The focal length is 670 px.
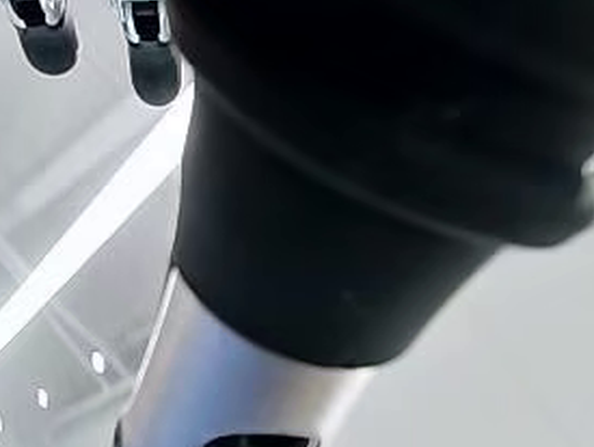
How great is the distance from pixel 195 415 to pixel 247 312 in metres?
0.028

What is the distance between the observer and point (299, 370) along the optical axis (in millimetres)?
99

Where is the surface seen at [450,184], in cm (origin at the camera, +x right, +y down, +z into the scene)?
(1.5, -0.4, 7.1)

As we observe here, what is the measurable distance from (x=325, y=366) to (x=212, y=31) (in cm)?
5.1

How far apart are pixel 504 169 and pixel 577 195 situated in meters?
0.012

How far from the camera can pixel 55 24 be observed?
165 millimetres

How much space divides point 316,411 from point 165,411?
1.01 inches

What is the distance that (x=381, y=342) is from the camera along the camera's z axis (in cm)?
9.6

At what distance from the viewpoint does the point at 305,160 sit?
0.070 meters

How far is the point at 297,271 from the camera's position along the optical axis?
84 mm

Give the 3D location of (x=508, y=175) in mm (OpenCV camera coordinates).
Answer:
(21, -5, 71)

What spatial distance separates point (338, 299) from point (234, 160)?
0.023 meters

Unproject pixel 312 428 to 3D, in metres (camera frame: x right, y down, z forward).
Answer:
(0.002, 0.034, 0.112)

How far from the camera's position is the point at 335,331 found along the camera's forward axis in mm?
91

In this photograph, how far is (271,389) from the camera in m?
0.102

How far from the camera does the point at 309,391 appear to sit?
4.04 inches

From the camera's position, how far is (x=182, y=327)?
0.329 feet
